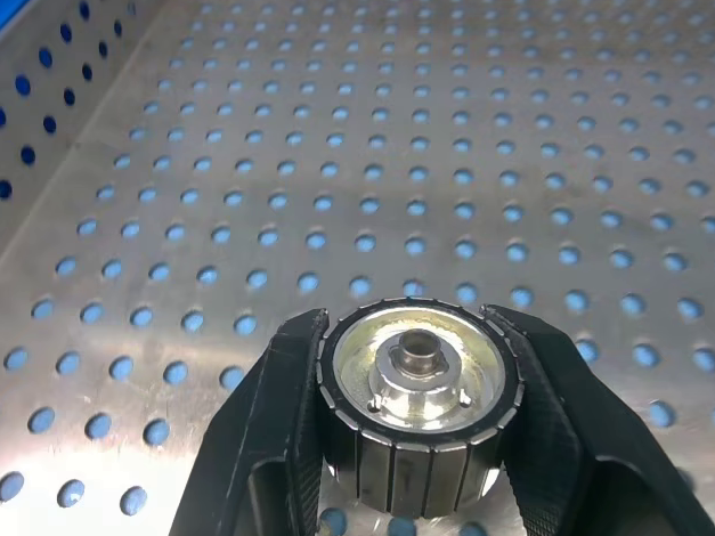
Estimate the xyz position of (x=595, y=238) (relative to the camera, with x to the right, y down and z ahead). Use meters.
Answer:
(0.082, -0.010, 0.156)

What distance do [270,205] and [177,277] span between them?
0.138 feet

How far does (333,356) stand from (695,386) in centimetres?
11.1

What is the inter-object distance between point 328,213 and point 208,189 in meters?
0.049

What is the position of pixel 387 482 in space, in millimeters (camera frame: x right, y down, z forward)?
(5, 35, 73)

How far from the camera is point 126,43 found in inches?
8.26

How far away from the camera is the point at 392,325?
0.086 meters

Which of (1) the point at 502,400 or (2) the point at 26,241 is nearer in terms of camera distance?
(1) the point at 502,400

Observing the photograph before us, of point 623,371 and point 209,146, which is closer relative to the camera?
point 623,371

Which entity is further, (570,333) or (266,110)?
(266,110)

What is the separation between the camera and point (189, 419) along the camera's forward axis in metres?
0.126

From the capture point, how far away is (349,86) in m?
0.206

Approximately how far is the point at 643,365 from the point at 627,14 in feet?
0.659

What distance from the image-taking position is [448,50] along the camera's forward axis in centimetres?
21.9

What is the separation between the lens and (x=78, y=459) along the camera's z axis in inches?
4.73

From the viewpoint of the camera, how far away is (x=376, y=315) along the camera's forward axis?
86mm

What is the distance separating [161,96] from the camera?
20.5cm

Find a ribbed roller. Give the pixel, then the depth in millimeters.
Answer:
[419, 391], 72 millimeters
